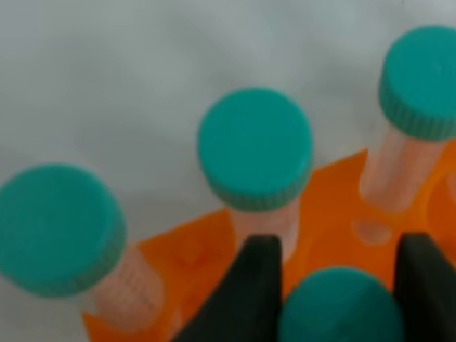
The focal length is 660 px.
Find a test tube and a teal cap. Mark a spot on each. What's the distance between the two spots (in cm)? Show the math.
Test tube: pixel (255, 134), depth ≈ 13.5 cm
Teal cap: pixel (54, 231), depth ≈ 12.0 cm
Difference across the image ≈ 3.9 cm
Depth difference = 13.5 - 12.0 = 1.5 cm
Total distance = √(difference across the image² + depth difference²) = √(3.9² + 1.5²) = 4.2 cm
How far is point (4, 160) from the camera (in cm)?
25.8
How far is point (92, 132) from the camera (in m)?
0.266
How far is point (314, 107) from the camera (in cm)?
27.9
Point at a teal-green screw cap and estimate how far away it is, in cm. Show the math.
Location: (435, 82)
Edge pixels: (421, 139), (449, 27)
Apparent size = √((449 - 421)² + (139 - 27)²) = 115 px
Real size ≈ 2.6 cm
Depth = focal length · real size / apparent size = 660 · 2.6 / 115 = 14.9 cm
